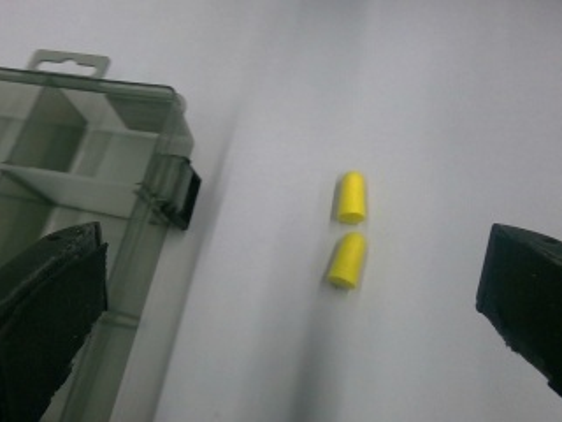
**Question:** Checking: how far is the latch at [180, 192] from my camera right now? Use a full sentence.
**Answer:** The image puts the latch at [180, 192] at a depth of 16.3 cm.

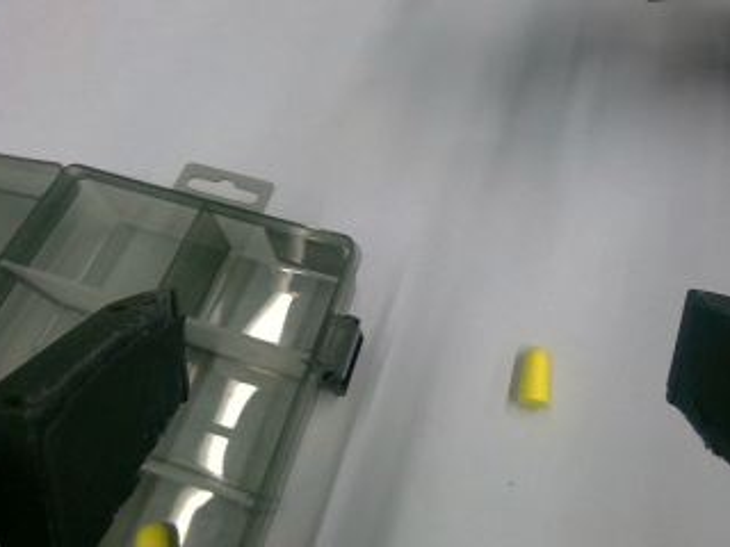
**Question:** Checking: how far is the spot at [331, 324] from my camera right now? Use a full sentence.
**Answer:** The image puts the spot at [331, 324] at a depth of 18.1 cm.

